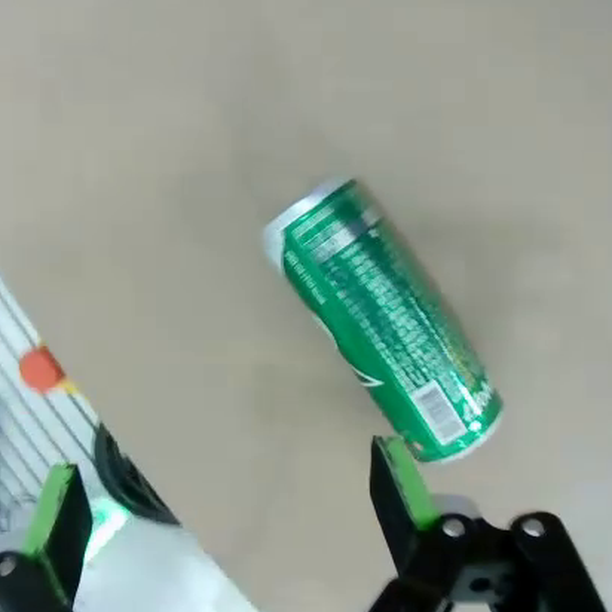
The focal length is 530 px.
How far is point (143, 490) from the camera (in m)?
0.470
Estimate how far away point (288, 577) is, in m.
0.324
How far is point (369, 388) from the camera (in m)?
0.235
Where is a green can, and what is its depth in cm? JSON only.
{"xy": [351, 269], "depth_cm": 21.8}
